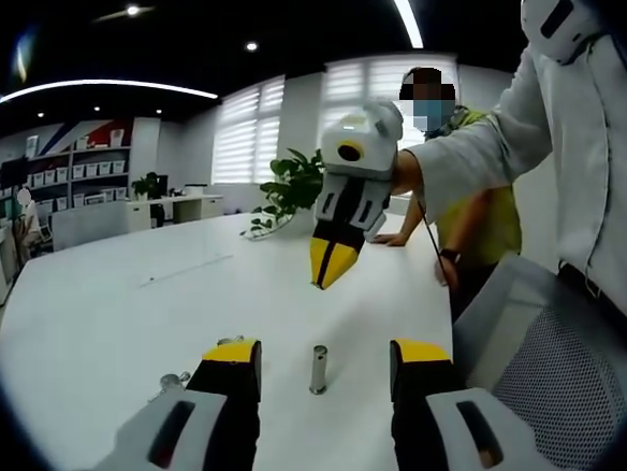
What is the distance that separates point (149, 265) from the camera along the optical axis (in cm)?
48.8

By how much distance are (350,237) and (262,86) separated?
3.911 metres

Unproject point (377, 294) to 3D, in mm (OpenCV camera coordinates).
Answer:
(131, 120, 444)

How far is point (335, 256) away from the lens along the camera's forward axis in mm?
222

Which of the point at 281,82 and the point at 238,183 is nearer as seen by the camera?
the point at 281,82

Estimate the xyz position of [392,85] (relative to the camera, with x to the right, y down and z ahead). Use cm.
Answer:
(89.4, -175.0, 209.7)

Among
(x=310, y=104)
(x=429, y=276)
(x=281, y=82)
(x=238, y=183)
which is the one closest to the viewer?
(x=429, y=276)

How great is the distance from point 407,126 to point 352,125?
237.9 cm

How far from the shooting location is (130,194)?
3.476 meters

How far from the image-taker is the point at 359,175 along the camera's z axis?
9.42 inches

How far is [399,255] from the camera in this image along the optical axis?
0.723m

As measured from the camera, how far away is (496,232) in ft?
1.773

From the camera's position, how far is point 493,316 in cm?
23.9

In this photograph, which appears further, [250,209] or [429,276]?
[250,209]

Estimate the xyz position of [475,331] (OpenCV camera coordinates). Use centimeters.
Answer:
(24.8, 14.6, 26.0)

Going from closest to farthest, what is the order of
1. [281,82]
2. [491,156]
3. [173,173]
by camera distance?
1. [491,156]
2. [281,82]
3. [173,173]

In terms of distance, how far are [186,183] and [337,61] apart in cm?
390.6

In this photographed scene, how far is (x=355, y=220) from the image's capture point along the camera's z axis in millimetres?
228

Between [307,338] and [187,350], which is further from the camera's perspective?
[307,338]

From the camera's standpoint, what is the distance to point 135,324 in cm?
25.8

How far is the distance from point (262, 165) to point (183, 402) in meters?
3.499

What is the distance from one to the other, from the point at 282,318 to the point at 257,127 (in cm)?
356.3

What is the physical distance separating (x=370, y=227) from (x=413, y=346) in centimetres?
14.6
